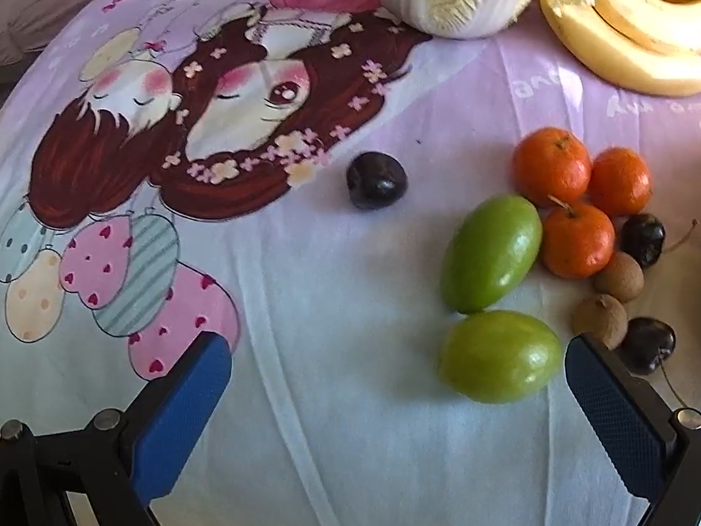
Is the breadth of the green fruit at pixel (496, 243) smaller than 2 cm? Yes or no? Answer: no
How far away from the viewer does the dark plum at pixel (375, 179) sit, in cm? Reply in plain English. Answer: It's 18.4 cm away.
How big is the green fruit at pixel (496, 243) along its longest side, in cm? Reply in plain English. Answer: Looks like 5.7 cm.
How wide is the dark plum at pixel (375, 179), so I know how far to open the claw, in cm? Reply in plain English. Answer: Close to 2.9 cm.
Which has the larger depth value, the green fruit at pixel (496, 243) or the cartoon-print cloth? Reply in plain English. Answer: The cartoon-print cloth, I'd say.
